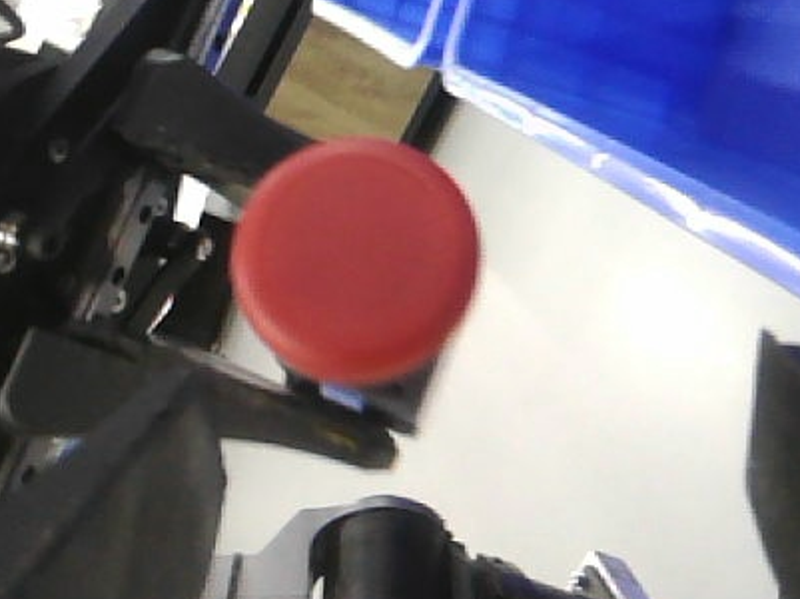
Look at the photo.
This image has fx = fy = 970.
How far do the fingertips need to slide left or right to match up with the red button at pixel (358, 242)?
left: 1.9 centimeters

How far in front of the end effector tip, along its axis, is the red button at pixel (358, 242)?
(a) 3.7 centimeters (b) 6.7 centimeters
a

